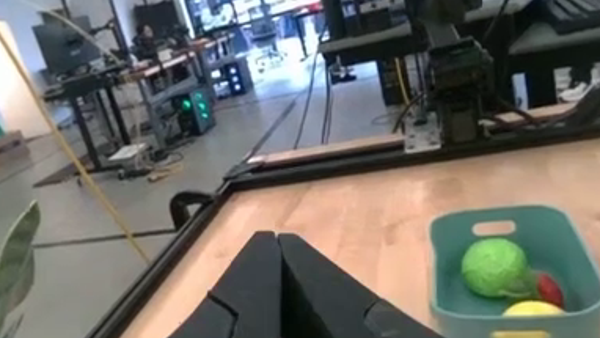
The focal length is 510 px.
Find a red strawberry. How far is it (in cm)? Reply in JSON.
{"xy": [550, 293], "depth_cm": 36.2}
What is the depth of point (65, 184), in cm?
455.4
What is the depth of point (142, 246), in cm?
278.2
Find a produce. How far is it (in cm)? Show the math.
Position in the image: (498, 275)
Edges: (497, 238), (497, 297)
Apparent size = 297 - 238 = 59 px
Physical size ~ 4.7 cm
Distance = focal length * physical size / apparent size = 510 * 4.7 / 59 = 40.6 cm
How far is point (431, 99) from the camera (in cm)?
71.6
